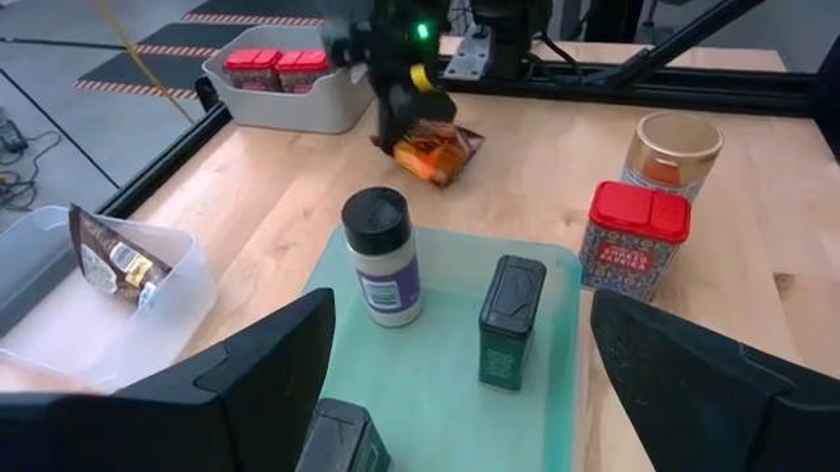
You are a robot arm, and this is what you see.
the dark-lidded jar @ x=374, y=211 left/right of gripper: Left
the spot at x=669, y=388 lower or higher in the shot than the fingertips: Lower
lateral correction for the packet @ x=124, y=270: Left
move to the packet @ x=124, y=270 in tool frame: 26.2 cm left, then 8.9 cm down, then 22.6 cm forward
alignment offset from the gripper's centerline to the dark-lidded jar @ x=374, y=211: 4.2 cm left, then 2.2 cm down
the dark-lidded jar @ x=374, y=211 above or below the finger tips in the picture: Above
